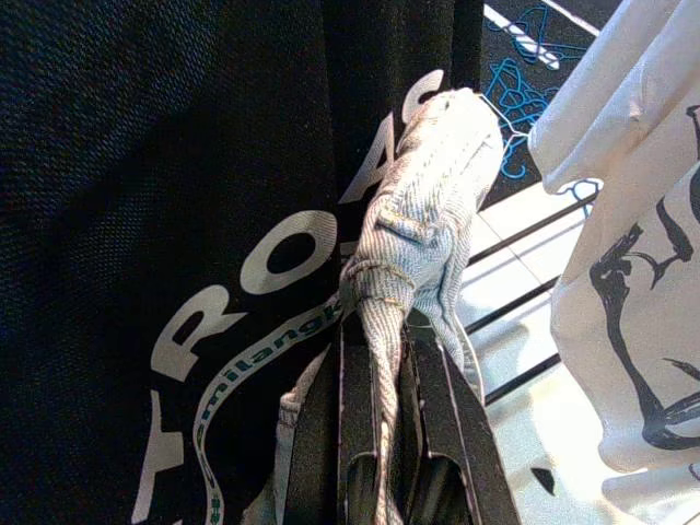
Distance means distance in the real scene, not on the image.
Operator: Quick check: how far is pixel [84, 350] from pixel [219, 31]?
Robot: About 7.3 centimeters apart.
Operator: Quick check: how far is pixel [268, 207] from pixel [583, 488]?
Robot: About 87.7 centimeters apart.
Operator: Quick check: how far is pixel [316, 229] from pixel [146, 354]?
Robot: About 6.2 centimeters apart.
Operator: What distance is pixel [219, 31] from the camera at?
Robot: Depth: 7.5 centimeters.
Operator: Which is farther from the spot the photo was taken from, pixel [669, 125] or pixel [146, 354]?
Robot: Pixel [669, 125] is deeper.
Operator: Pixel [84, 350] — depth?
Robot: Maybe 9.7 centimeters.
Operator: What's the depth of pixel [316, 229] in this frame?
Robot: Roughly 14.4 centimeters.
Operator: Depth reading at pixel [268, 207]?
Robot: Estimated at 10.9 centimeters.
